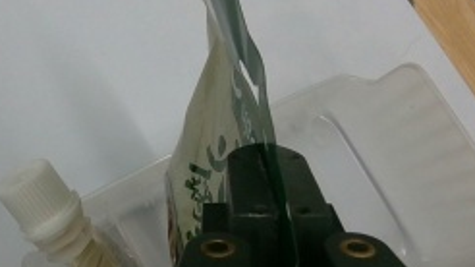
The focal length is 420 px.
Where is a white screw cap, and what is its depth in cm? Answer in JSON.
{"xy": [43, 204], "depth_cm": 11.6}
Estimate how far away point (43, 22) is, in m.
0.305
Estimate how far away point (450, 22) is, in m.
0.396
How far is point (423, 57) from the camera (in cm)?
35.4
